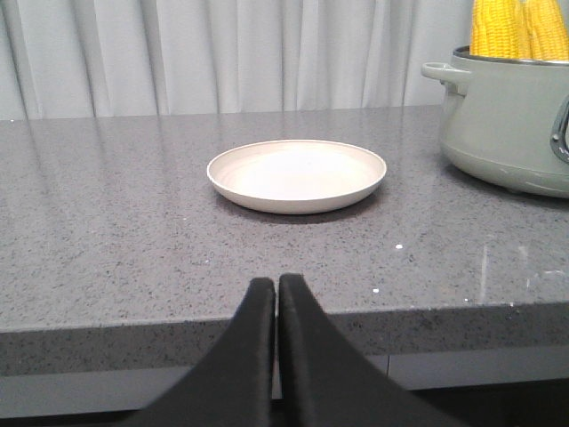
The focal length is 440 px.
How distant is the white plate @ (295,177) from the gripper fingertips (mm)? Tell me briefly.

The white plate @ (295,177) lies roughly 394 millimeters from the fingertips.

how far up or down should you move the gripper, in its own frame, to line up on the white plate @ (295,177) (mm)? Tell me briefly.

Move the gripper 96 millimeters down.

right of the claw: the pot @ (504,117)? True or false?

True.

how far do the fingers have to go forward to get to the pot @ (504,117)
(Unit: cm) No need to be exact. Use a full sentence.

Looking down the gripper's axis, the fingertips are behind the pot @ (504,117) by 31 centimeters.

